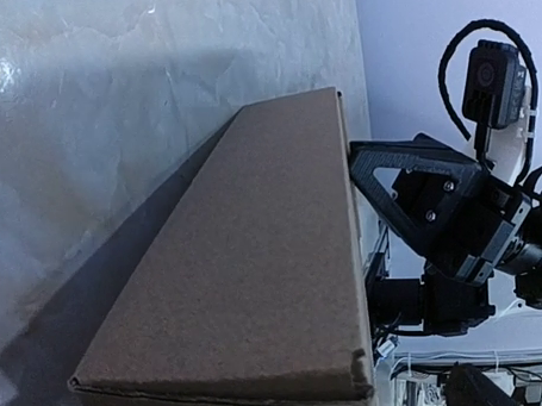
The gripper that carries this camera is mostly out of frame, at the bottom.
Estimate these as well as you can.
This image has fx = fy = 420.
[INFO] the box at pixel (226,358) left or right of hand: left
